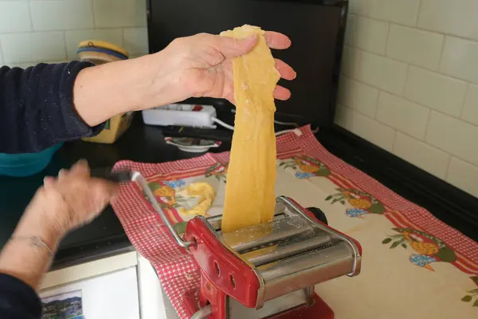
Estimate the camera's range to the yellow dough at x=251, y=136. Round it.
39 inches
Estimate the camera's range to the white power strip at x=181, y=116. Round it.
61 inches
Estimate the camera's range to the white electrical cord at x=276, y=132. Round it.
61 inches
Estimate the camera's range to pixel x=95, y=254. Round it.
45 inches
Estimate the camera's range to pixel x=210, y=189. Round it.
52 inches
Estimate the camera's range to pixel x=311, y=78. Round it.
58 inches
